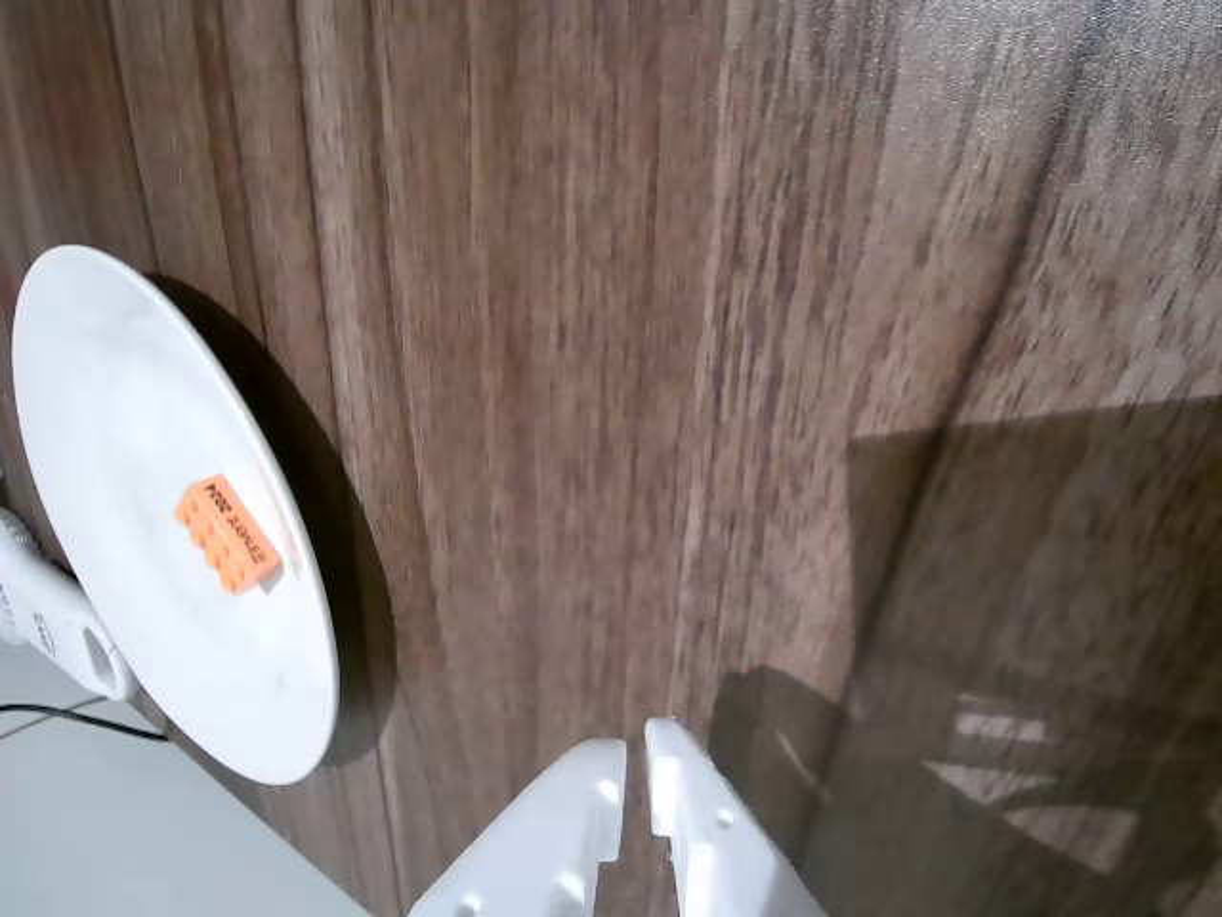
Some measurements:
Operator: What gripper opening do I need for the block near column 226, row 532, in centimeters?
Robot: 2.2 cm.
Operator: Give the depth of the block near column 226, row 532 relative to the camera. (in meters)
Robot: 0.228 m.
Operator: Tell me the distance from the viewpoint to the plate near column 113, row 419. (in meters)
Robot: 0.282 m.
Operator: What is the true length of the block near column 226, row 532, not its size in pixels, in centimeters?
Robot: 4.3 cm.
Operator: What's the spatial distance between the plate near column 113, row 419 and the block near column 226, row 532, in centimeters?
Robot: 10.3 cm.
